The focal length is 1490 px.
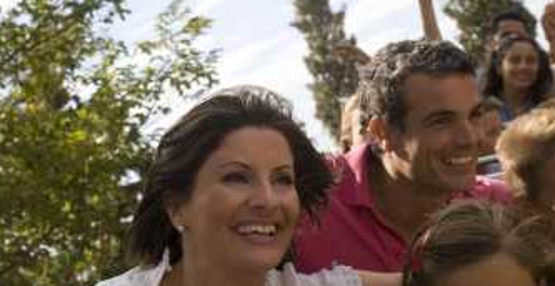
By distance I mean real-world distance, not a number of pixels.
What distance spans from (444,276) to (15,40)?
3.98 m

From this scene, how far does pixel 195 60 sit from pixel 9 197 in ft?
3.70

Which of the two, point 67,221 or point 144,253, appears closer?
point 144,253

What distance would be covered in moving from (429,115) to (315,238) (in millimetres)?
384

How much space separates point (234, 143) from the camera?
8.80 feet

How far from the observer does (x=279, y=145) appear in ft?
8.89

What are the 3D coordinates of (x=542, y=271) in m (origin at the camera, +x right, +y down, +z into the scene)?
(0.47, 0.23, 2.67)

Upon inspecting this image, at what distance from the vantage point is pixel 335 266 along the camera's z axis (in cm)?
300

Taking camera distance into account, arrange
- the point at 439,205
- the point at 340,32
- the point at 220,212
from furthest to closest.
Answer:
1. the point at 340,32
2. the point at 439,205
3. the point at 220,212

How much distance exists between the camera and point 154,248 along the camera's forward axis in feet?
9.33

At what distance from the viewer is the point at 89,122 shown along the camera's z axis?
6272mm

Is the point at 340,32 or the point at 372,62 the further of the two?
the point at 340,32

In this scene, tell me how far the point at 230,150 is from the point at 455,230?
430 millimetres

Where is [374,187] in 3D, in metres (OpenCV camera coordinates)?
(0.23, 0.11, 3.60)

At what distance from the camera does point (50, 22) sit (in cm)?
637

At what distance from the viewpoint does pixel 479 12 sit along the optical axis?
30405mm

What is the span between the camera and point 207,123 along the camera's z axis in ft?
8.90

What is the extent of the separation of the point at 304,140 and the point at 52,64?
3.74 metres

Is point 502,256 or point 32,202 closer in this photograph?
point 502,256

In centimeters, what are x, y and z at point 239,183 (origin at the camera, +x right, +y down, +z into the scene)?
(-7, 7, 265)

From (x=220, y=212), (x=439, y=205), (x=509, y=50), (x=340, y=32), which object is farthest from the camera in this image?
(x=340, y=32)

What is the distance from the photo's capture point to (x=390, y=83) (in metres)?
3.50

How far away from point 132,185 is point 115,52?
1.96 ft
